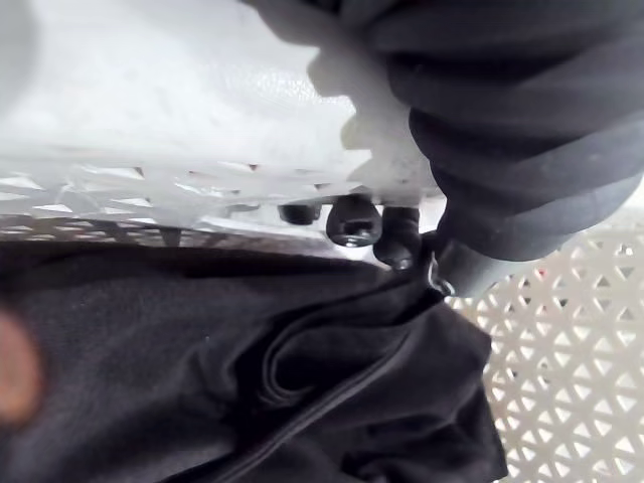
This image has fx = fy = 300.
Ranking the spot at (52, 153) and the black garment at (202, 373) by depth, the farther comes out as the black garment at (202, 373).
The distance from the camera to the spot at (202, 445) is 4.4 in.
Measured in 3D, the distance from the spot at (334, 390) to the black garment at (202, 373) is 2.1 in.
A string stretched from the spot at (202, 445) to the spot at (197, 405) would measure 0.6 in.
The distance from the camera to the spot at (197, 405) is 4.7 in.
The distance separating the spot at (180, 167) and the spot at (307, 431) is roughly 4.4 in.
